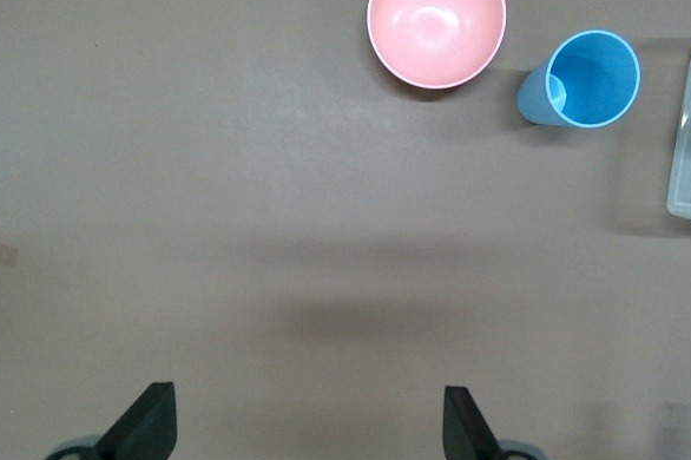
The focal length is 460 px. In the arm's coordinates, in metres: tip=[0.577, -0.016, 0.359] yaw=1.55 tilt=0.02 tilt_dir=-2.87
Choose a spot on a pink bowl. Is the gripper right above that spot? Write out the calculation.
Pink bowl: pixel (436, 10)
Spot straight below the gripper: (333, 251)
Error right in the image: about 0.112 m
Error up in the image: about 0.254 m
Image right, in the arm's axes = (cos(yaw), sin(yaw)) = (cos(1.55), sin(1.55)) = (0.021, 1.000)
Image up, in the arm's axes = (-sin(yaw), cos(yaw)) = (-1.000, 0.021)
Move = error right * image right + error up * image up = 0.112 * (0.021, 1.000) + 0.254 * (-1.000, 0.021) = (-0.252, 0.117) m
New position = tip + move = (0.577, -0.016) + (-0.252, 0.117) = (0.325, 0.101) m
Length of the move = sqrt((-0.252)^2 + 0.117^2) = 0.278 m
Lined up (within 0.02 m)? 0.278 >= 0.02, so no
